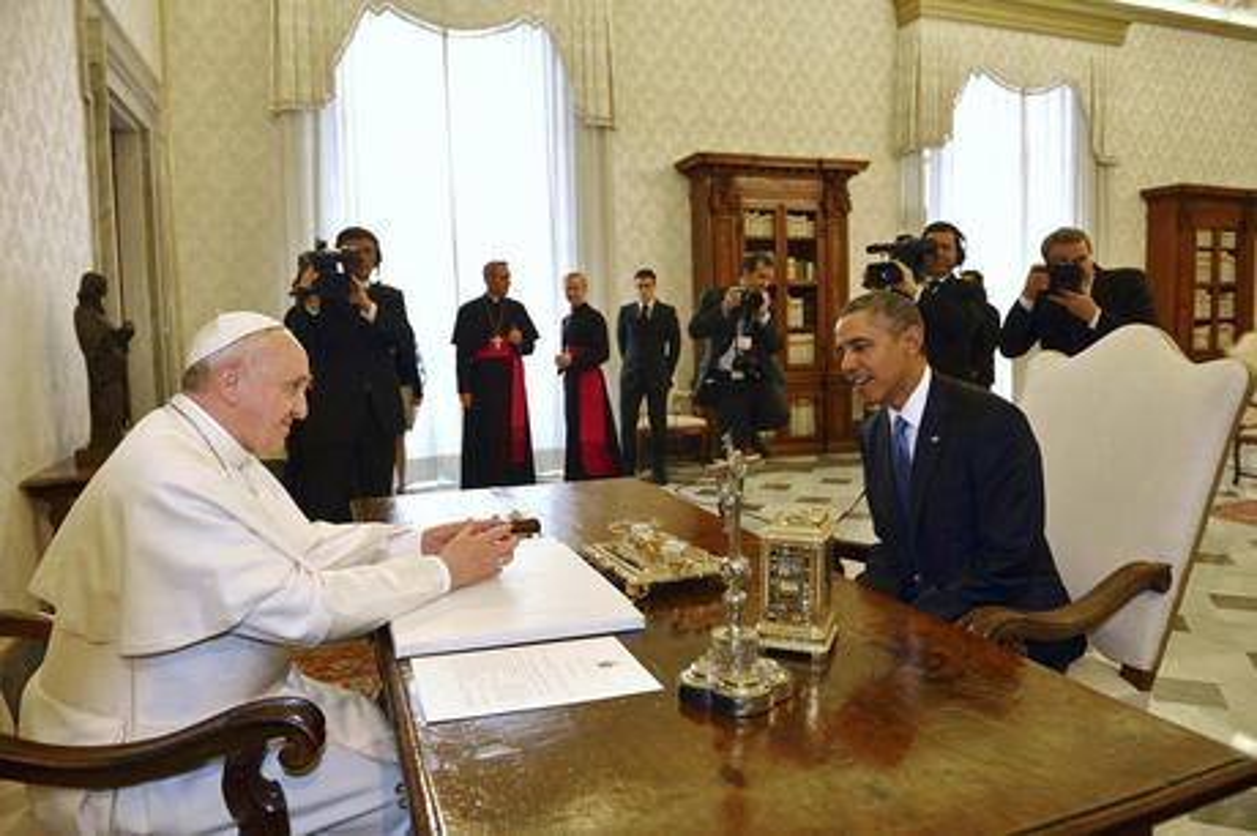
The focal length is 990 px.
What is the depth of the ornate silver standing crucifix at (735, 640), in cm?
122.6
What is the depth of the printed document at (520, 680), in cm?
130.5
